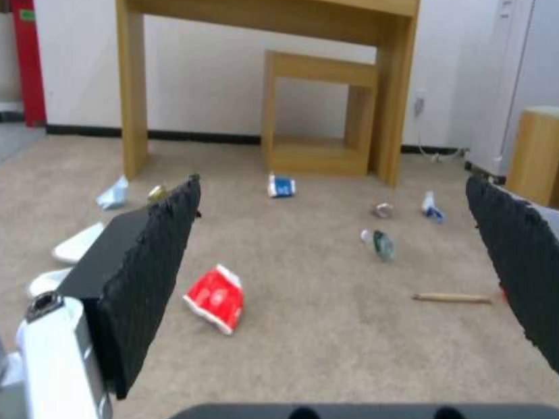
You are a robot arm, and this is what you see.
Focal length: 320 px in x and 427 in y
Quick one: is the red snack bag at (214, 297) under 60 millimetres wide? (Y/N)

N

